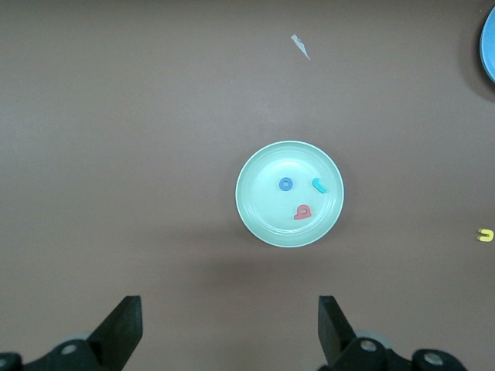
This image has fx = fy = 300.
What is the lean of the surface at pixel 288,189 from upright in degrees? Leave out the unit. 86
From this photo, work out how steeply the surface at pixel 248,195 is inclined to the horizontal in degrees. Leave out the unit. 25
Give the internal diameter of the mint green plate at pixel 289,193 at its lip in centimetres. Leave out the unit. 18.5
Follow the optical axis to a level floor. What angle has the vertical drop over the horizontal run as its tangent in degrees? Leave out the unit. 85
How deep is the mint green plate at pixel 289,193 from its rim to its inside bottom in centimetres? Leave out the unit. 2.0
